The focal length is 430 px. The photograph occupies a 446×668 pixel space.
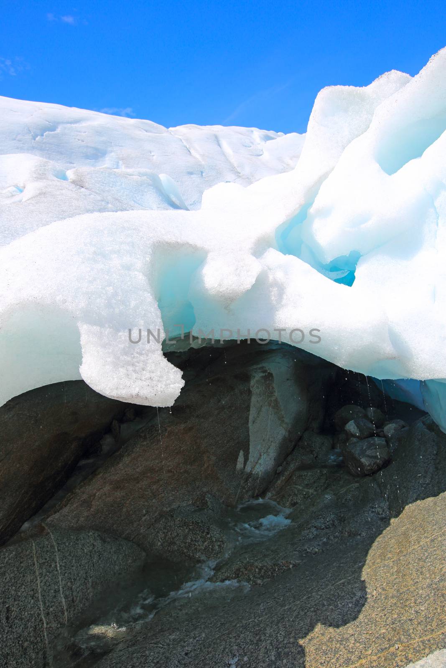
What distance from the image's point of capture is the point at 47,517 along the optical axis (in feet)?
11.3

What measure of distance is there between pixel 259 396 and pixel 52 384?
195cm

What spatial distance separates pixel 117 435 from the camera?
407 centimetres

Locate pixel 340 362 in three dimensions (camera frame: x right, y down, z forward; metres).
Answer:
(0.84, 0.20, 3.09)

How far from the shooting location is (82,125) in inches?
430

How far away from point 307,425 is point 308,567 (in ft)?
6.60

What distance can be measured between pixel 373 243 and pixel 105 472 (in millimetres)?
2945

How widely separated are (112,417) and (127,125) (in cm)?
1050

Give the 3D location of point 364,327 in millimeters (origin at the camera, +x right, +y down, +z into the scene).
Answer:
(955, -44, 2893)

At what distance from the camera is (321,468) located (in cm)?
438

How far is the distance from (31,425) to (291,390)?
101 inches

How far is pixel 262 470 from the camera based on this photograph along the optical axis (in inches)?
171

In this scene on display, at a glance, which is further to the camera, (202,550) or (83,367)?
(202,550)

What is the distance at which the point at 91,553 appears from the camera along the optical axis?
330 cm

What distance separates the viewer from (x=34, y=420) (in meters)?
3.50

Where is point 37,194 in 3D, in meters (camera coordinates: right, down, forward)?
(-2.23, -1.68, 5.16)

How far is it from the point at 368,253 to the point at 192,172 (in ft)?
25.6

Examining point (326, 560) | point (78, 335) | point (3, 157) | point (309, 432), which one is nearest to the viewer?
point (78, 335)

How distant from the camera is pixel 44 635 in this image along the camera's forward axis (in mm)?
2822

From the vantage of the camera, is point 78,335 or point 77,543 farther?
point 77,543

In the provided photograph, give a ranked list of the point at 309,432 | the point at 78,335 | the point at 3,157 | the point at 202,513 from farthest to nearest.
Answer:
the point at 3,157 → the point at 309,432 → the point at 202,513 → the point at 78,335

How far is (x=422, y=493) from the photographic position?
340 cm

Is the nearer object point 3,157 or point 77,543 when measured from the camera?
point 77,543
